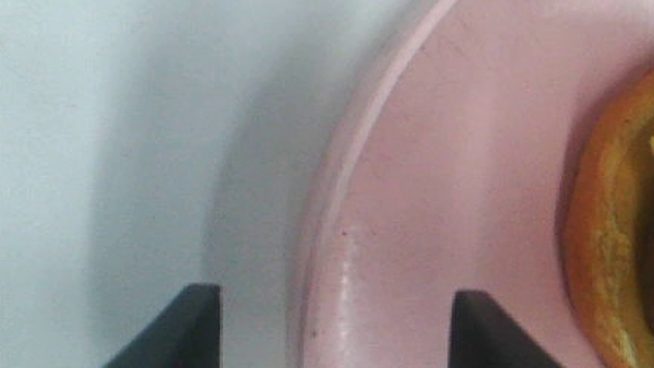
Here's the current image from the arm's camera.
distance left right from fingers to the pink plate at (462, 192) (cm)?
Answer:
Right by 3.0 cm
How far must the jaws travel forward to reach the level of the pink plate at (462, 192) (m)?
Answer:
0.060 m
